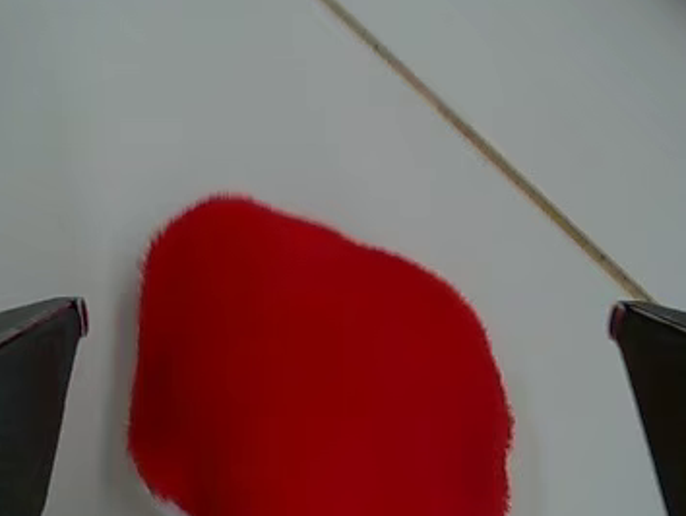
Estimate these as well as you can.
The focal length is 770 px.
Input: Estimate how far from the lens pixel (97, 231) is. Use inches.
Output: 5.9
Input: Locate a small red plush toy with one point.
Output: (318, 456)
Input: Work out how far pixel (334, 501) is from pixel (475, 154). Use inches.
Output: 4.4
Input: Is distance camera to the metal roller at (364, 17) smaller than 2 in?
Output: Metal roller not visible.
